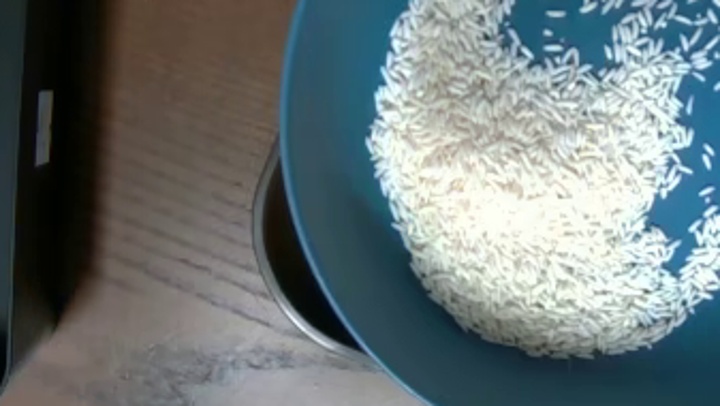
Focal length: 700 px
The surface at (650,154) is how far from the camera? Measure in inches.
9 inches.
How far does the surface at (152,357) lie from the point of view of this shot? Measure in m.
0.27 metres.
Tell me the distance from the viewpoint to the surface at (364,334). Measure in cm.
20 centimetres.
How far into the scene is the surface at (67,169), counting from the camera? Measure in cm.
26 centimetres.
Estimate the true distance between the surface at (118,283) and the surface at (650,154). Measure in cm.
19 centimetres.
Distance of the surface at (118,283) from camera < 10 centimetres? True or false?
False.
